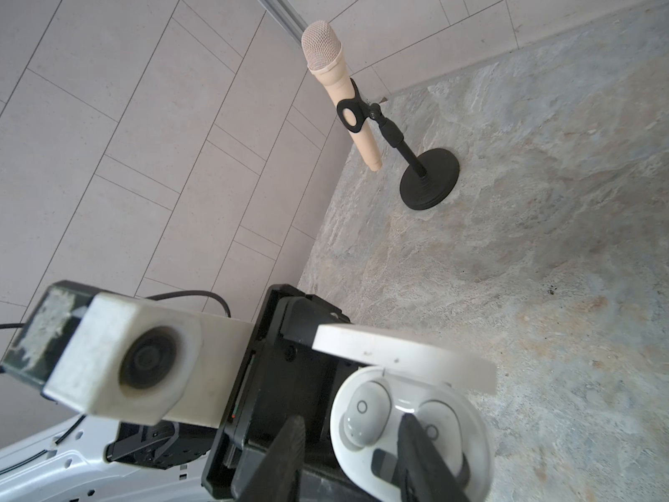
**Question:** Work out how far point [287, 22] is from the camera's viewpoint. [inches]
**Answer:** 26.7 inches.

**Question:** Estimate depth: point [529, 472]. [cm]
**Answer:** 28.2 centimeters.

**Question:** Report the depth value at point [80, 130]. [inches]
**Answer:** 20.7 inches.

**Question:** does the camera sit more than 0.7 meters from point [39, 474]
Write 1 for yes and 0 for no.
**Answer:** 0

